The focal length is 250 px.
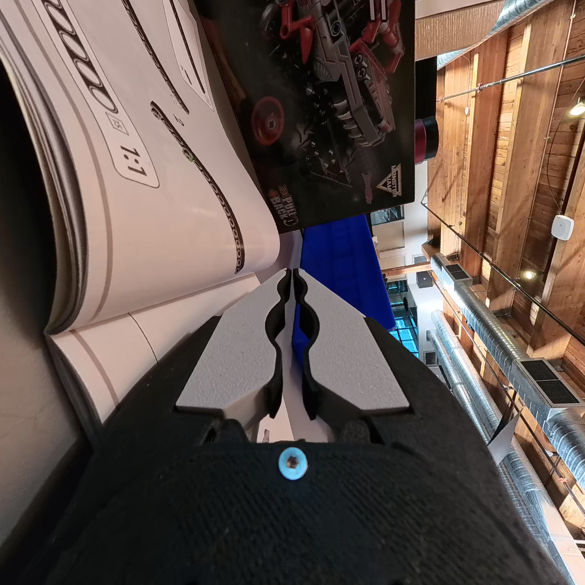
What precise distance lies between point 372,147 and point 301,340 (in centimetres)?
18.7

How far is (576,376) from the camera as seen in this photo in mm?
3348

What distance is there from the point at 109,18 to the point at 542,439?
579.2 cm

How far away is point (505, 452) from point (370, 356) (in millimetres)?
1246

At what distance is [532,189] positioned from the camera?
3555 millimetres

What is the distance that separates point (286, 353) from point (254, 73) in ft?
0.76

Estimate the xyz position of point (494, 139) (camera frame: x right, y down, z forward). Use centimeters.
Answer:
(348.4, -263.8, 423.7)

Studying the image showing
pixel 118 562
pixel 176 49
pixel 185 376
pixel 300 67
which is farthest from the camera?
pixel 300 67

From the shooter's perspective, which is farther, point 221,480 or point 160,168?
point 160,168

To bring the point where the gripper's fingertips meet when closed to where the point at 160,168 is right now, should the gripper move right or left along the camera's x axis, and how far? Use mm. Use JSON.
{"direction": "left", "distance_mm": 42}

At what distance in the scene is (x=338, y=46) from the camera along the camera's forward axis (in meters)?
0.17

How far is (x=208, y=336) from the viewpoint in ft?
0.28

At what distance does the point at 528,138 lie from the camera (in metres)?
3.27

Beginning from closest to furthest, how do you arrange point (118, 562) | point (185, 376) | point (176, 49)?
1. point (118, 562)
2. point (185, 376)
3. point (176, 49)

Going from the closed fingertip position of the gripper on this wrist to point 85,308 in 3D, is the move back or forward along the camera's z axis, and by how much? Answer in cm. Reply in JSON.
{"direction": "back", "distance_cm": 9.6}

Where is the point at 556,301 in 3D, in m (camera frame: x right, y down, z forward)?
(3.363, 0.110, 3.122)

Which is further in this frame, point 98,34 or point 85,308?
point 98,34

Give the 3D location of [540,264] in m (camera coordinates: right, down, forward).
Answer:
(3.713, -0.417, 3.668)

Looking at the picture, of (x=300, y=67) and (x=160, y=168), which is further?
(x=300, y=67)

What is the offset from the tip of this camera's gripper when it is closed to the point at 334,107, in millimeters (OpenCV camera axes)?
(33, -133, 42)

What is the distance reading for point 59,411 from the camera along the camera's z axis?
62 mm

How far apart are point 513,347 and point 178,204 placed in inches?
184.28

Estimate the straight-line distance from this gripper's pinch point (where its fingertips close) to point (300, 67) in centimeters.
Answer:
15.6

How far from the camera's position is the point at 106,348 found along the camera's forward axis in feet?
0.24

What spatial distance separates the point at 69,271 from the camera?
2.18 inches

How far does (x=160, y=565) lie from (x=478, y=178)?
6141 millimetres

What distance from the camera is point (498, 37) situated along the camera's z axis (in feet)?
11.66
